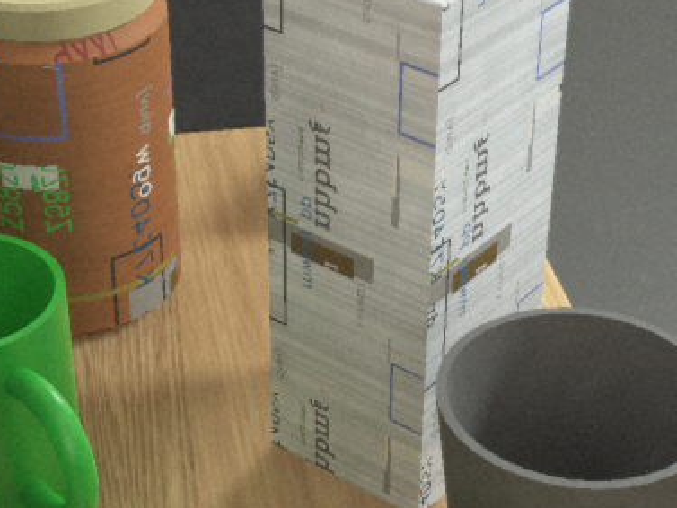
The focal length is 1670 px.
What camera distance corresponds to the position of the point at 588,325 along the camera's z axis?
0.50 metres

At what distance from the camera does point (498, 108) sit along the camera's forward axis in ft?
1.66

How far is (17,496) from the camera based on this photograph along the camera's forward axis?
1.781 feet

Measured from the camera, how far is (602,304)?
2108 mm

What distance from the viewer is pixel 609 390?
50.3 centimetres

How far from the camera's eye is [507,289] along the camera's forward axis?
557mm

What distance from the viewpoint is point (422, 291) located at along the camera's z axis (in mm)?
514

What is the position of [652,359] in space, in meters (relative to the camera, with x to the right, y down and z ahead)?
(0.093, 0.031, 0.490)

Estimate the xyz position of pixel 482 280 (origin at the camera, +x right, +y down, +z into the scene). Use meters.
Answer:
(0.047, 0.009, 0.539)

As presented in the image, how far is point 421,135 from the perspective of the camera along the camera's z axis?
1.594 ft

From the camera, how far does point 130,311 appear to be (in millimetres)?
646
